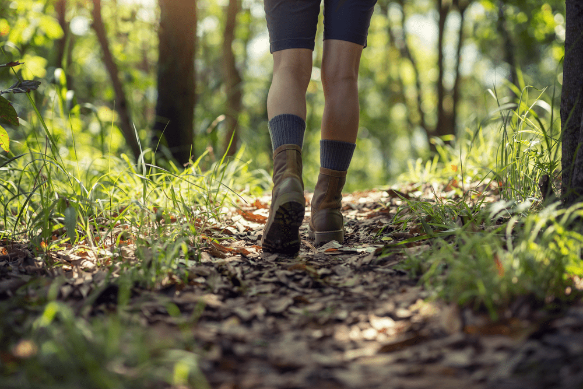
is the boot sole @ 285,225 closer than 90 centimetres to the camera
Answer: No
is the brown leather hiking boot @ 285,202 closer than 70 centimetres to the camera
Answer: No
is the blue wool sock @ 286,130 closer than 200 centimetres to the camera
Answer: Yes
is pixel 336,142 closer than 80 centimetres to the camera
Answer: No
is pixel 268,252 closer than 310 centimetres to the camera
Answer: Yes
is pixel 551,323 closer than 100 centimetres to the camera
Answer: Yes
